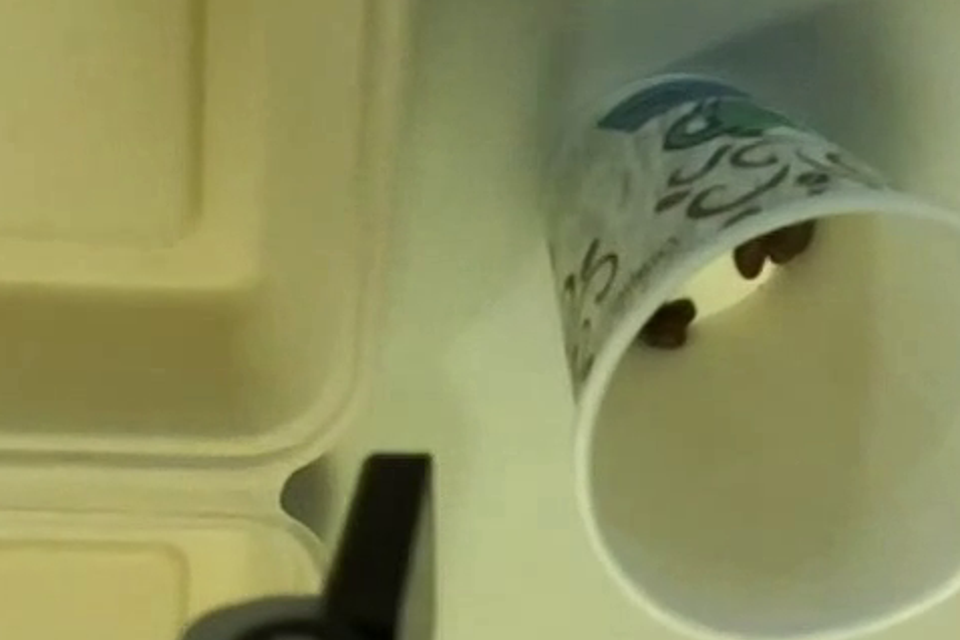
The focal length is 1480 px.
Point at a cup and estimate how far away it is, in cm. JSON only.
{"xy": [820, 355], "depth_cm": 32.5}
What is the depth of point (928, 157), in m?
0.35
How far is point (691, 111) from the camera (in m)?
0.30
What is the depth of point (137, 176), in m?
0.32
